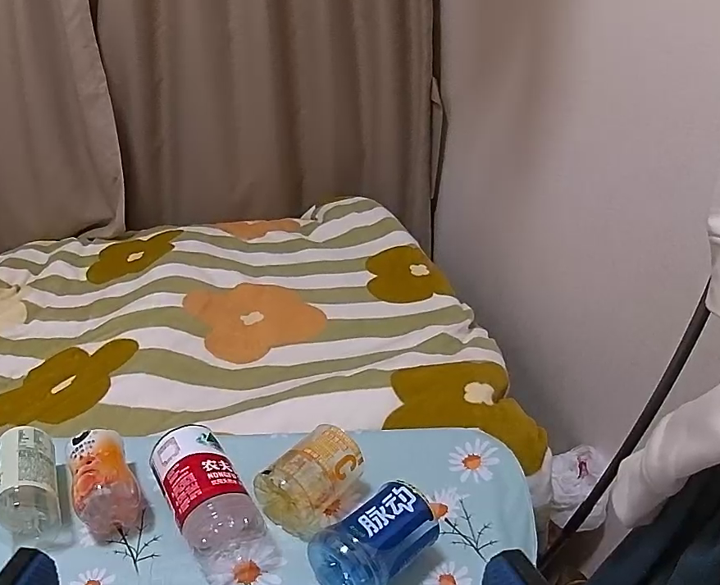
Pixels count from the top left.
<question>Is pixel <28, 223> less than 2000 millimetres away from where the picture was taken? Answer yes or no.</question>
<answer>yes</answer>
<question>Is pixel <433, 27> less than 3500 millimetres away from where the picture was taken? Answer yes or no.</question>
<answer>yes</answer>
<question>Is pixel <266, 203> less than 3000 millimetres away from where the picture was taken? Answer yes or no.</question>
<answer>yes</answer>
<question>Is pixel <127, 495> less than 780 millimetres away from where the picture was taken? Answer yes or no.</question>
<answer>yes</answer>
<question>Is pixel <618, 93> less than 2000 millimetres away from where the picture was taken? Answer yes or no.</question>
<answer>yes</answer>
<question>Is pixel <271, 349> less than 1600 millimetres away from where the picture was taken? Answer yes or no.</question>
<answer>yes</answer>
